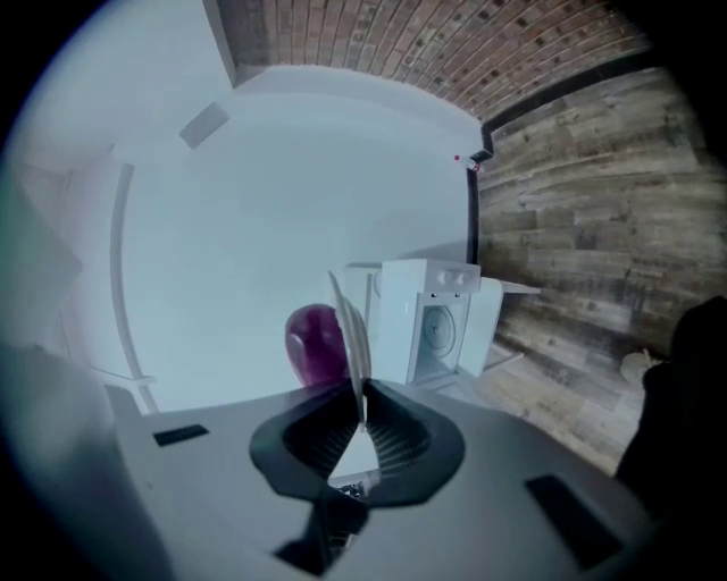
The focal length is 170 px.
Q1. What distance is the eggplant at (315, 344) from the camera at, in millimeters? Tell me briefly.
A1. Along the camera's viewing axis, the eggplant at (315, 344) is 105 millimeters out.

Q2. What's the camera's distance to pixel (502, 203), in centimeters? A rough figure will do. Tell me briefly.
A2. From where the picture was taken, pixel (502, 203) is about 76 centimeters away.

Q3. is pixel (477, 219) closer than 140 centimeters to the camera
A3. Yes.

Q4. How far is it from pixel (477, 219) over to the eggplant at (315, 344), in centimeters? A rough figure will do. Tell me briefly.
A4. The 3D distance between pixel (477, 219) and the eggplant at (315, 344) comes to 122 centimeters.

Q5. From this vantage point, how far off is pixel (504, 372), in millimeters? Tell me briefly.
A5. Seen from the camera, pixel (504, 372) lies at a depth of 749 millimeters.

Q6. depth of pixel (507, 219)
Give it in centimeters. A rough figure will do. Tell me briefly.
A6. Pixel (507, 219) appears at a camera distance of 75 centimeters.

